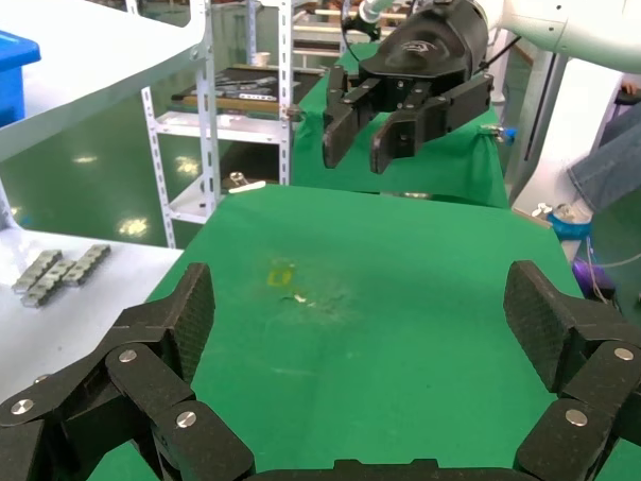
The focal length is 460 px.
* **pixel [254, 213] vs pixel [423, 340] nearer camera:** pixel [423, 340]
* **camera-to-pixel [405, 439] distance:** 17 in
* **viewer distance to pixel [293, 202]:** 33 in
* **pixel [39, 430] camera range:** 3 in
